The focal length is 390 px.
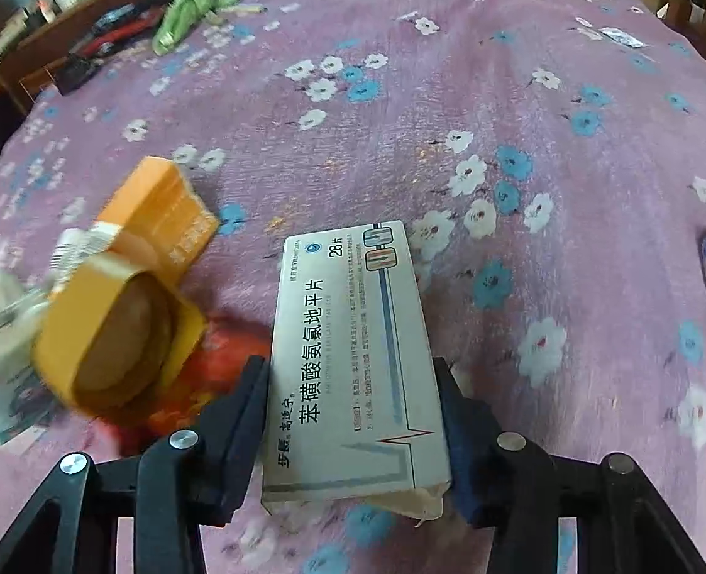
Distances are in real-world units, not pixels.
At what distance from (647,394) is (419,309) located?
4.24 inches

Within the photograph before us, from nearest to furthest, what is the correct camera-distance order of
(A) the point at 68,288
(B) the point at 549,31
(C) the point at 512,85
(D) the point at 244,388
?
(D) the point at 244,388, (A) the point at 68,288, (C) the point at 512,85, (B) the point at 549,31

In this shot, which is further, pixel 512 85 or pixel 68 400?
pixel 512 85

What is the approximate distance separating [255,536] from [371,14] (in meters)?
0.42

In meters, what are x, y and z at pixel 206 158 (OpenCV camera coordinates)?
(-0.100, -0.087, 0.239)

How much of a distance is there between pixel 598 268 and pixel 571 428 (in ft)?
0.24

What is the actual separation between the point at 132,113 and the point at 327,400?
343 mm

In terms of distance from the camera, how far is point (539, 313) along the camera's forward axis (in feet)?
0.49

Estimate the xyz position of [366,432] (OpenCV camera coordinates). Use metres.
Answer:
(0.004, 0.038, 0.096)

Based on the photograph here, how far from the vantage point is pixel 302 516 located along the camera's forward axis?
127mm

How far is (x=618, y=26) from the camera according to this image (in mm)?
258

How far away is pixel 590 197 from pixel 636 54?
0.711ft

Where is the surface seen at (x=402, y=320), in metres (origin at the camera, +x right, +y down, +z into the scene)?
(0.016, 0.011, 0.121)

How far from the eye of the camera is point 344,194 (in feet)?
0.66

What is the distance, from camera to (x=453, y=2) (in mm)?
311

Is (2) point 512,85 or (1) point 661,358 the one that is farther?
(2) point 512,85

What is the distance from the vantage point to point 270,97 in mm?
262

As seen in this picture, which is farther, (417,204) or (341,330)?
(417,204)

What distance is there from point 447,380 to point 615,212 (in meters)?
0.14

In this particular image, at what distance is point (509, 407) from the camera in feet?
0.44

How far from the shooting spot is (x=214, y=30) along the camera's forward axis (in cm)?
37.2

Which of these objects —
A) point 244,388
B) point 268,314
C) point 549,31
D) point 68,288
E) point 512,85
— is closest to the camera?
point 244,388

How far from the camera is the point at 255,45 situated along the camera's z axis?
12.58 inches
